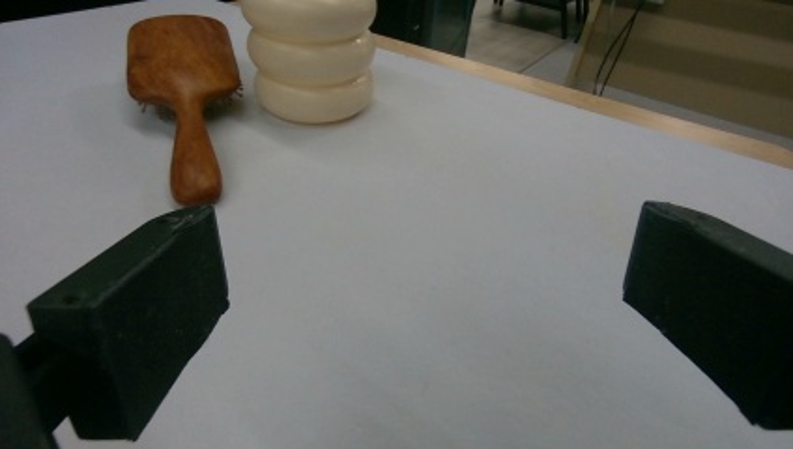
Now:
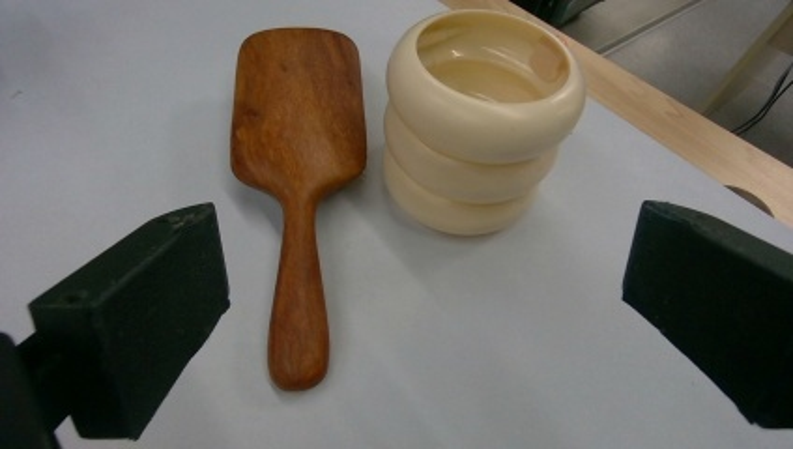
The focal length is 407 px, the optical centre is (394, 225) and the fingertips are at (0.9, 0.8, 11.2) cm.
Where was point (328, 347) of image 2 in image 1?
[220, 173]
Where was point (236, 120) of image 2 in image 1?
[130, 65]
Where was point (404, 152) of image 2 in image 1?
[267, 61]
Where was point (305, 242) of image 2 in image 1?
[194, 120]
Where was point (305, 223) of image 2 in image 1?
[193, 111]
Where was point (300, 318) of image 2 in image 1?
[194, 156]
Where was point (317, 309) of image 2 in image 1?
[207, 152]
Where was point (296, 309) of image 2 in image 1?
[190, 152]
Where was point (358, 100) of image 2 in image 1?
[228, 48]
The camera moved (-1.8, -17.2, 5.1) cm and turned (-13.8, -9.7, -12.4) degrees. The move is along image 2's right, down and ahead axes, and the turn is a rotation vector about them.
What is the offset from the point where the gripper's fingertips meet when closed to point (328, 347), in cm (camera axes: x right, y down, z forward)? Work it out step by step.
In image 1: (220, 173)
Lens distortion: small
Without the rotation = (220, 173) rotated by (13.8, 9.7, 12.4) degrees = (313, 44)
Shift in y = 44 - 347 = -303 px
Pixels from centre = 44 - 225 = -181 px
Depth = (focal length * move down - pixels from centre * move ahead) / shift = (407 * (-17.2) - (-181) * 5.1) / (-303) = (-7000.4 - (-923.1)) / (-303) = -6077.3 / (-303) = 20.1 cm
Right of the camera = (x - centre x) * depth / focal length = (328 - 394) * 20.1 / 407 = -3.3 cm
Down from the camera = (y - centre y) * depth / focal length = (347 - 225) * 20.1 / 407 = 6.0 cm
Offset = (right, down, depth) - fingertips = (-3.3, 6.0, 20.1) - (0.9, 0.8, 11.2) = (-4.2, 5.2, 8.9) cm
If I closed now, would that point be between the fingertips? no
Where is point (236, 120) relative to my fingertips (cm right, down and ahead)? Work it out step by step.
In image 1: (130, 65)
Lens distortion: small
Without the rotation = (130, 65) rotated by (13.8, 9.7, 12.4) degrees = (240, -93)
Shift in y = -93 - 120 = -213 px
Pixels from centre = -93 - 225 = -318 px
Depth = (focal length * move down - pixels from centre * move ahead) / shift = (407 * (-17.2) - (-318) * 5.1) / (-213) = (-7000.4 - (-1621.8)) / (-213) = -5378.6 / (-213) = 25.3 cm
Right of the camera = (x - centre x) * depth / focal length = (236 - 394) * 25.3 / 407 = -9.8 cm
Down from the camera = (y - centre y) * depth / focal length = (120 - 225) * 25.3 / 407 = -6.5 cm
Offset = (right, down, depth) - fingertips = (-9.8, -6.5, 25.3) - (0.9, 0.8, 11.2) = (-10.7, -7.3, 14.1) cm
If I closed now, would that point be between the fingertips? no
